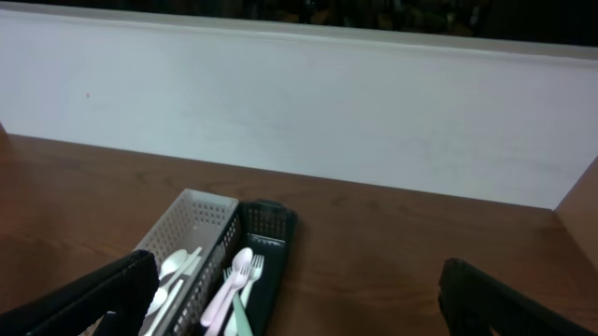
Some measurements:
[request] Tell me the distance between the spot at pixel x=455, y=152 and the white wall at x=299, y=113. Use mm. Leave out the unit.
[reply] 382
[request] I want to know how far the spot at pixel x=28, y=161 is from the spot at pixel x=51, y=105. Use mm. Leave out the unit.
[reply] 174
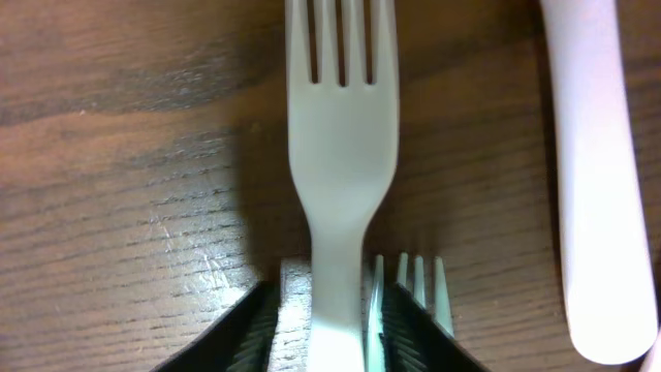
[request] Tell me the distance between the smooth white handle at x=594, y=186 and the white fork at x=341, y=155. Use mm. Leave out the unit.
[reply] 65
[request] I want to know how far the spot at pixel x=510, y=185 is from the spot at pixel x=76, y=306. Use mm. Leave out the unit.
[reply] 131
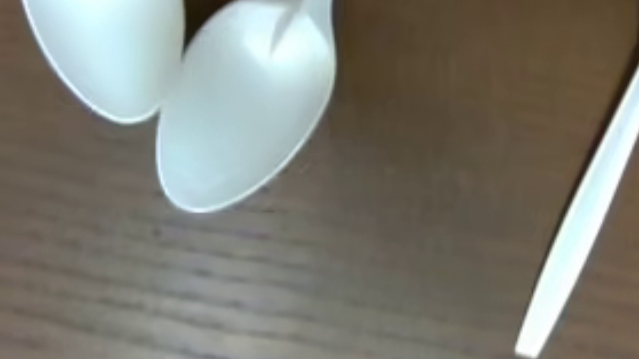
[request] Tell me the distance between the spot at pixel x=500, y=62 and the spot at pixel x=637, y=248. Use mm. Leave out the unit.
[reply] 73
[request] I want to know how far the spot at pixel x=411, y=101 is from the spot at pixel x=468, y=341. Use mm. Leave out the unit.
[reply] 76
